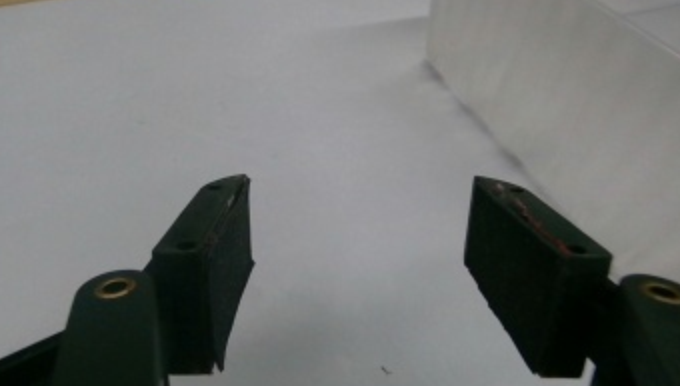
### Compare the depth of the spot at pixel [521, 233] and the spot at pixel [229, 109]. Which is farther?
The spot at pixel [229, 109].

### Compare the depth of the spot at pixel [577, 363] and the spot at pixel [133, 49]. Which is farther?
The spot at pixel [133, 49].

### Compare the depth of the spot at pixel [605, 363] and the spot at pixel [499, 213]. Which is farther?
The spot at pixel [499, 213].

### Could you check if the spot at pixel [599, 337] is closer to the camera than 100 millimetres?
Yes.

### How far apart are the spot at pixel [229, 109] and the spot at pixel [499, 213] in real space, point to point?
~199 millimetres.

